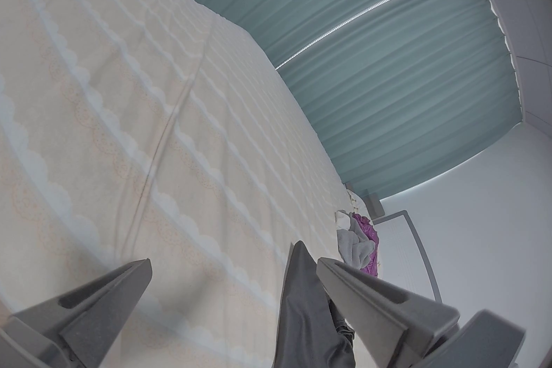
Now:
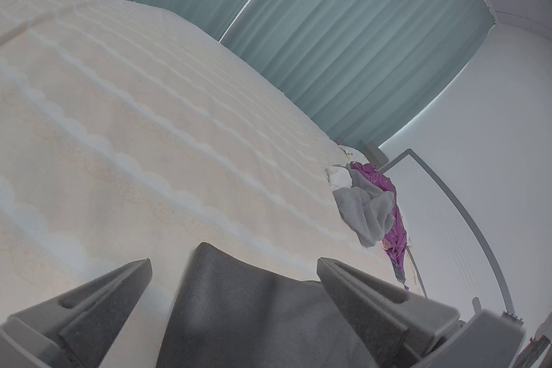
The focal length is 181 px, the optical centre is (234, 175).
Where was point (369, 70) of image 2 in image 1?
[393, 134]
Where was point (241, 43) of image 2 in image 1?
[294, 76]
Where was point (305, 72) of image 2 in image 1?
[339, 119]
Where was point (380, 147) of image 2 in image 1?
[381, 200]
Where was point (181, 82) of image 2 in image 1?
[276, 140]
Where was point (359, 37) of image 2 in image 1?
[394, 103]
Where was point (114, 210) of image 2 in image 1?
[274, 223]
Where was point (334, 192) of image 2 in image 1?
[337, 230]
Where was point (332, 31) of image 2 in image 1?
[374, 92]
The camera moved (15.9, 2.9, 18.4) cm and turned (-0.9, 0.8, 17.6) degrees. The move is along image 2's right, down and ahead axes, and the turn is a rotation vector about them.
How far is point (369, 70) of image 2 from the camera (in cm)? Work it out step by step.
In image 1: (393, 134)
Lens distortion: too large to triangulate
Depth by eye ≈ 110.2 cm
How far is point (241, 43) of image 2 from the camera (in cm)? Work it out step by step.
In image 1: (294, 76)
Lens distortion: too large to triangulate
Depth by eye ≈ 118.3 cm
